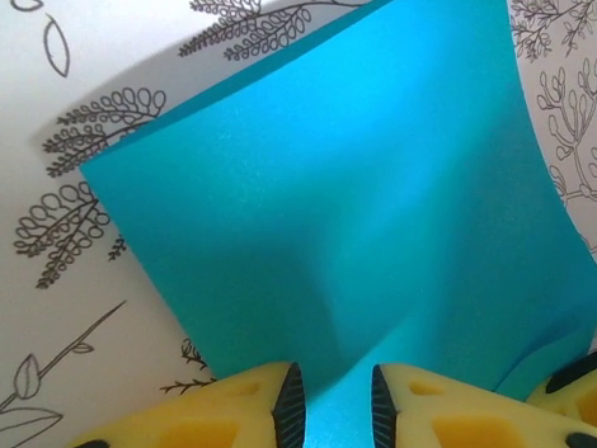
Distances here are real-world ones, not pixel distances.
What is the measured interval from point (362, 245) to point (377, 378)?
2.6cm

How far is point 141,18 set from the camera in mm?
77

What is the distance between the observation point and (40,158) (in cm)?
7.3

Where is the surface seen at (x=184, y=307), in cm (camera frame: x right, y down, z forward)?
(-1.9, 1.4, 8.3)

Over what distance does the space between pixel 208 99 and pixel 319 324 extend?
4.7cm

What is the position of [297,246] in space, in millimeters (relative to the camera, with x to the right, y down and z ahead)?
(0, 4, 92)

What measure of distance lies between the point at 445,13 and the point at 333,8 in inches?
1.06

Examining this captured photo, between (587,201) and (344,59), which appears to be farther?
(587,201)

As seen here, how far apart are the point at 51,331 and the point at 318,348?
4.7cm

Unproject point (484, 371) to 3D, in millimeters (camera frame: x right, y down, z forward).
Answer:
(47, 37, 124)

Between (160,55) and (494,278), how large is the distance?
0.092 metres

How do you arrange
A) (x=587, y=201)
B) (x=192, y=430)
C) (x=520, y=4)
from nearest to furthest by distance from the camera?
(x=192, y=430) → (x=520, y=4) → (x=587, y=201)

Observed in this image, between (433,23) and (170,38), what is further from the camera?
(433,23)

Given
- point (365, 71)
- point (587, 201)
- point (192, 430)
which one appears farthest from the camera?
point (587, 201)

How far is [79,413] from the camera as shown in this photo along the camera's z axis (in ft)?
0.259

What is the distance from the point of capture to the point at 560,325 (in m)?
0.136

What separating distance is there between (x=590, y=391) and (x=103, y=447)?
4.35 inches

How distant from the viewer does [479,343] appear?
4.81 inches

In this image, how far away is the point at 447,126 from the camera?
107 millimetres

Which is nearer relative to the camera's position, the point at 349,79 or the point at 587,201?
the point at 349,79

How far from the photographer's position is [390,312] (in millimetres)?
106

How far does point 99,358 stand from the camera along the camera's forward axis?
0.261 feet

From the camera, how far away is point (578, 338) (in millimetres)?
141
